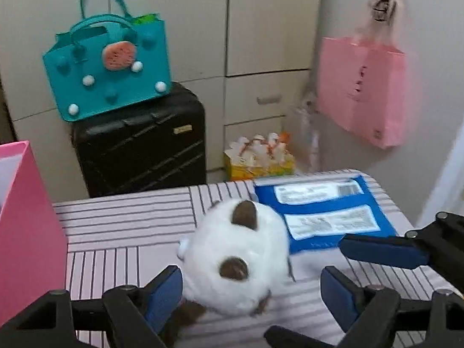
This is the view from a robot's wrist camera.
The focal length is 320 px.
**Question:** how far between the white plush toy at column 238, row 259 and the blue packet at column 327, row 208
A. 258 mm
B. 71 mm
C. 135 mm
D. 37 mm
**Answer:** C

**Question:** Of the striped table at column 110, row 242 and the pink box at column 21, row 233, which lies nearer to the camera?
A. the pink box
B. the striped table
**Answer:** A

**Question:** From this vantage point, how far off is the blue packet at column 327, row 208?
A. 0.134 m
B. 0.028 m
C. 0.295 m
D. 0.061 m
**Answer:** C

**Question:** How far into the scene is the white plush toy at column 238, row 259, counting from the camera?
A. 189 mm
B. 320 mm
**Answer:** A

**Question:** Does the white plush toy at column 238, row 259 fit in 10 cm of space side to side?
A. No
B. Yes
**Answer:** B

